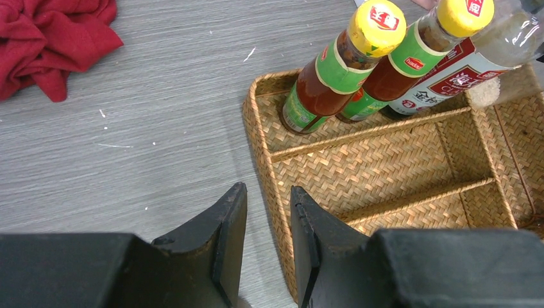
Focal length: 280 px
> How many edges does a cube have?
Twelve edges
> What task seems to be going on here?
Bottles seem to be getting sorted into a woven tray with compartments.
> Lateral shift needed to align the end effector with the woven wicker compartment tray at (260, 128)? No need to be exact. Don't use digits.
Left: one centimetre
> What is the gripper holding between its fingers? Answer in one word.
Nothing
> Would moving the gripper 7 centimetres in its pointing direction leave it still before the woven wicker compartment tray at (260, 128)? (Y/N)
Y
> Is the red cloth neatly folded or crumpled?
The red cloth is crumpled.
